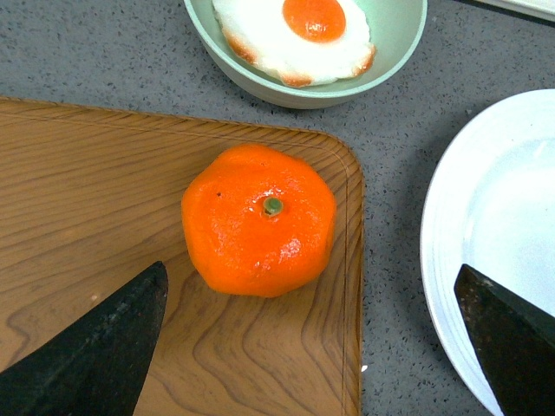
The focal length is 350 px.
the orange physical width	6.6 cm
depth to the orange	14.1 cm
